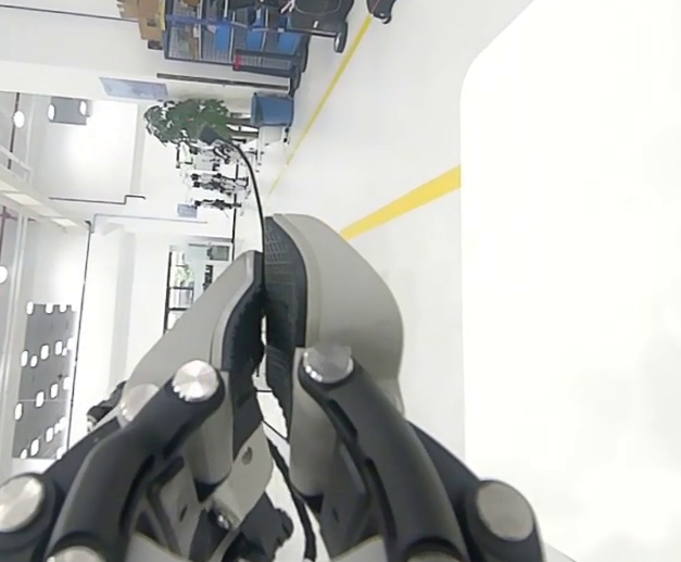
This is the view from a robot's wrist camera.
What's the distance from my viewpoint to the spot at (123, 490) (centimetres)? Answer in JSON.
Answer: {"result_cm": 7}
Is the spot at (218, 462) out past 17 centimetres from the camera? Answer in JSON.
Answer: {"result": false}
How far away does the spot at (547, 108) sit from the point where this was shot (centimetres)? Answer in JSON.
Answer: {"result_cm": 56}
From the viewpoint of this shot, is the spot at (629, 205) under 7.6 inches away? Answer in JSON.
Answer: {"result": false}
